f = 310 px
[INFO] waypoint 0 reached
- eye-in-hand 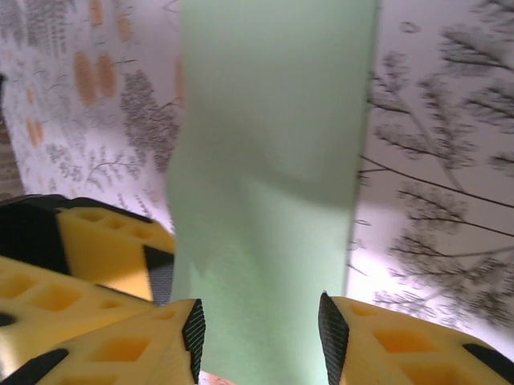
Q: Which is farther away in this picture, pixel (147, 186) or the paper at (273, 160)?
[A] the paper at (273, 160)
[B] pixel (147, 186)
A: B
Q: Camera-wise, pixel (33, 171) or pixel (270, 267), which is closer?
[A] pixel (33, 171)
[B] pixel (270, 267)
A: B
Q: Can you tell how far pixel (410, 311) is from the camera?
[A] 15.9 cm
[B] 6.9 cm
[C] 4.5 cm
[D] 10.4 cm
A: D
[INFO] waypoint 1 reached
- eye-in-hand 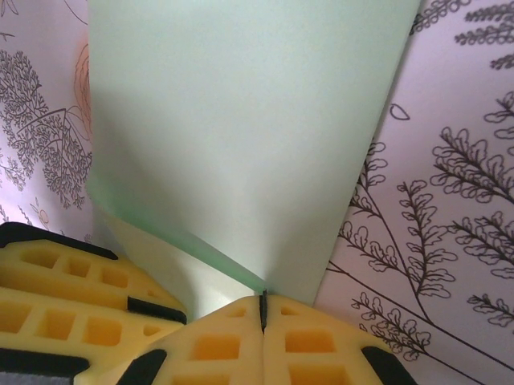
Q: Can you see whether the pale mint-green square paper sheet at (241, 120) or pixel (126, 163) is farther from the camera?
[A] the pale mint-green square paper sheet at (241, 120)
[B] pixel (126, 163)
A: B
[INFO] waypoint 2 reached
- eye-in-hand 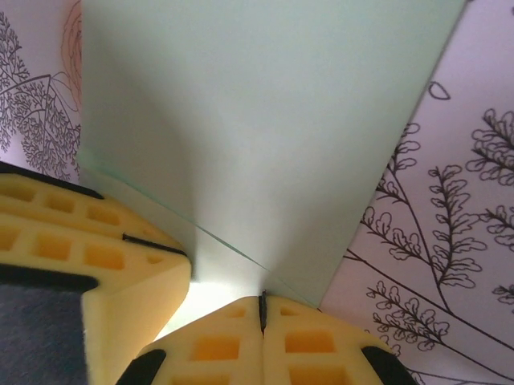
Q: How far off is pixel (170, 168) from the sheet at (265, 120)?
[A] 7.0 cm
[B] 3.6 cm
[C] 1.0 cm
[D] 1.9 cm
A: B
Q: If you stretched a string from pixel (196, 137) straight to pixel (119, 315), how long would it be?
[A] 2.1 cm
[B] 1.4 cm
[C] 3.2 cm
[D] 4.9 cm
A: D
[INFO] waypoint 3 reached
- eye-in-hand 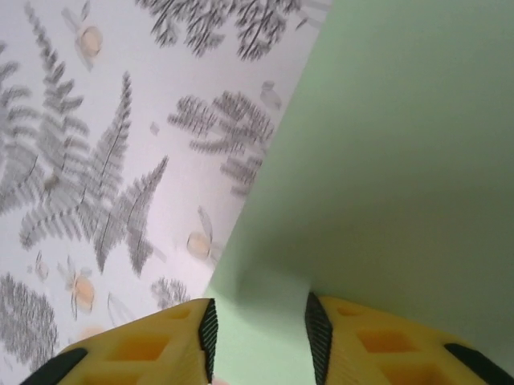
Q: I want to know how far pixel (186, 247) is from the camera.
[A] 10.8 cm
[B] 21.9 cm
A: A
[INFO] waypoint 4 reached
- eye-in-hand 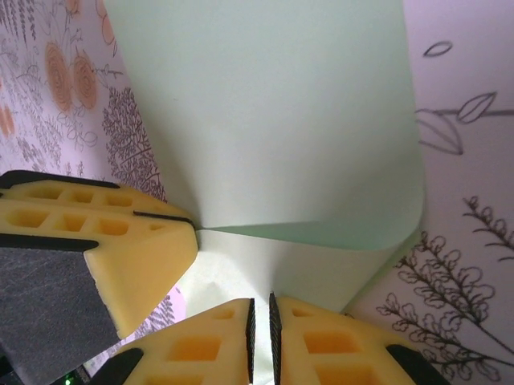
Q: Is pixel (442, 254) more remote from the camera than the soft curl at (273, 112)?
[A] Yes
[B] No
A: B
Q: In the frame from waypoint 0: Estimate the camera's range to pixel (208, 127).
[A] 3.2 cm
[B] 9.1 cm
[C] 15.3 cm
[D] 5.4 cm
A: C
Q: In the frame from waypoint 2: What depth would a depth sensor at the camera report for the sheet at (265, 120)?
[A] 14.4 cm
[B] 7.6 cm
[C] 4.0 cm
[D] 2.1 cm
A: B
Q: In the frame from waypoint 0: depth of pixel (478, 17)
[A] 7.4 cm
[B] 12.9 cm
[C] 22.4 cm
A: A
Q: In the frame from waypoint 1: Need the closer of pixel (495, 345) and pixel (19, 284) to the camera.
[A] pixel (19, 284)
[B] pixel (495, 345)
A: B
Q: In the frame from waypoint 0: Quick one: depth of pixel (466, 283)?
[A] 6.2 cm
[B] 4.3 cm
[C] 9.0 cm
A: C
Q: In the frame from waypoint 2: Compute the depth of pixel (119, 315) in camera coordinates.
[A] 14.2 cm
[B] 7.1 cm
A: B
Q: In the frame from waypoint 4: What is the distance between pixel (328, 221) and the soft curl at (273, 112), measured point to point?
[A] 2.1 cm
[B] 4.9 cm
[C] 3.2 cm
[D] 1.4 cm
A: C
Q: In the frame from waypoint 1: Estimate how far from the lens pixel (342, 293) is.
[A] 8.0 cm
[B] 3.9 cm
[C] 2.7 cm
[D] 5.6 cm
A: A
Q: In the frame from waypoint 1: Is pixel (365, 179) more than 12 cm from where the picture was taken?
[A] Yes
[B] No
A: B
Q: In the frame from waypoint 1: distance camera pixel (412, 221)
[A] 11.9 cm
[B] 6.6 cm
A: B
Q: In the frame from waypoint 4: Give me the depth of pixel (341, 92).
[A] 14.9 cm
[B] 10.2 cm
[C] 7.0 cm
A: C
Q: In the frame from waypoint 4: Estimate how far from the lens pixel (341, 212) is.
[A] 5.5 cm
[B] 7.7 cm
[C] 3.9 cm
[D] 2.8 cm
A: B
